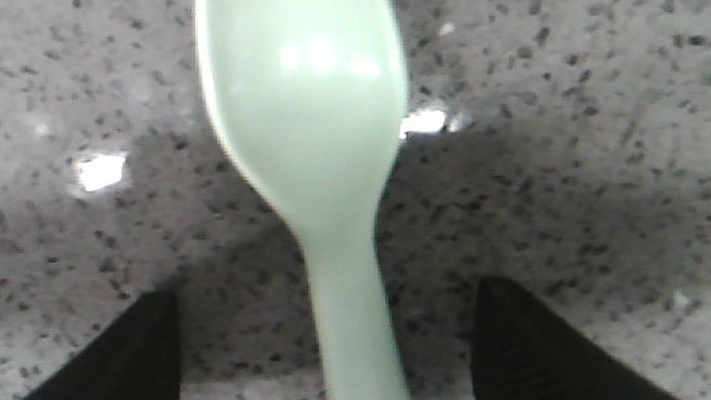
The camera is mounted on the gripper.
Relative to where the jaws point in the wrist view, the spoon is 5.0 centimetres up.
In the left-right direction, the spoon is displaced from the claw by 0.3 centimetres left.
